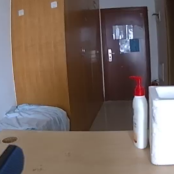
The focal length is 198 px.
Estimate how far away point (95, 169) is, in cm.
43.4
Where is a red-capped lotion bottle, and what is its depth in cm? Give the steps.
Position in the image: (139, 119)
Opposite edges: (138, 76), (142, 149)
Apparent span = sqrt((142 - 138)^2 + (149 - 76)^2) = 73 px
Physical span ≈ 20.0 cm
Depth = focal length * physical span / apparent span = 198 * 20.0 / 73 = 54.2 cm
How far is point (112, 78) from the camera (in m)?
4.213
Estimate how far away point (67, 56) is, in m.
1.778
